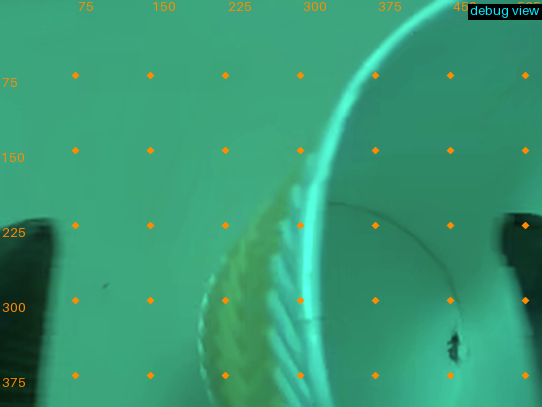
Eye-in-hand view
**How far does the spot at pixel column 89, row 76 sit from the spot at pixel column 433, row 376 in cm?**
9.0

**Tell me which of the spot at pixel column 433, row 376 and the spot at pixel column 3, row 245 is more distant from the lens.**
spot at pixel column 433, row 376

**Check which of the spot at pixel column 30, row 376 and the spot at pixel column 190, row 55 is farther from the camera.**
spot at pixel column 190, row 55

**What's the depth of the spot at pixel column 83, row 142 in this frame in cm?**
16.2

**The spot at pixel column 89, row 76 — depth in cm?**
16.7

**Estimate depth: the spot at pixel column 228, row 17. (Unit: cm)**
18.0

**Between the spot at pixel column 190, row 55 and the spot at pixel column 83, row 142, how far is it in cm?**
3.1

